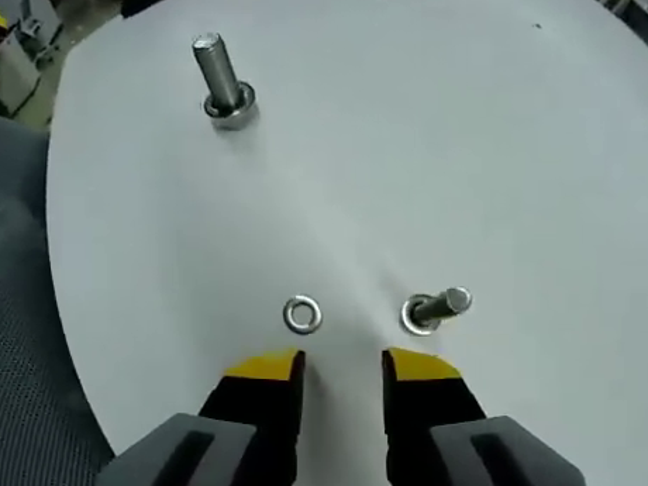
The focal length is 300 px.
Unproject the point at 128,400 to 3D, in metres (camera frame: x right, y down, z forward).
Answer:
(-0.117, 0.098, 0.132)

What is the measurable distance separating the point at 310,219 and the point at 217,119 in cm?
9.0

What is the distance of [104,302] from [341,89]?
8.62 inches

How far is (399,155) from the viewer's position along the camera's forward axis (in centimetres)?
17.2

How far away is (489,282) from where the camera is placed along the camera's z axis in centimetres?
14.4

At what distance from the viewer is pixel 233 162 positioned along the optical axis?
177 mm

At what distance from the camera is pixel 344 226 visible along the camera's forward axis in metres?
0.159

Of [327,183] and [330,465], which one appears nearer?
[330,465]

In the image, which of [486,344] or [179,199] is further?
[179,199]

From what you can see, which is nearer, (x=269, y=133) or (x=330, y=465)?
(x=330, y=465)

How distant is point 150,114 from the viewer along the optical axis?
0.201 metres

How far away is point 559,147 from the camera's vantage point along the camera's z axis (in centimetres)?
16.9

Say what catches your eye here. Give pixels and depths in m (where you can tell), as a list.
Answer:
- flat silver ring washer [303,313]
- small silver bolt [434,307]: 0.101 m
- white oval table [450,66]: 0.199 m

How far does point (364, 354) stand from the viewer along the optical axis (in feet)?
0.451

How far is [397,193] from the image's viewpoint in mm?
163

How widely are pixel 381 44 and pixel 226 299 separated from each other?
231mm

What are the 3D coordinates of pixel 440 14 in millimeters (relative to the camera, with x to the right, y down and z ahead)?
(124, -240, 230)

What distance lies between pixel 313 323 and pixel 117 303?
12.4 centimetres
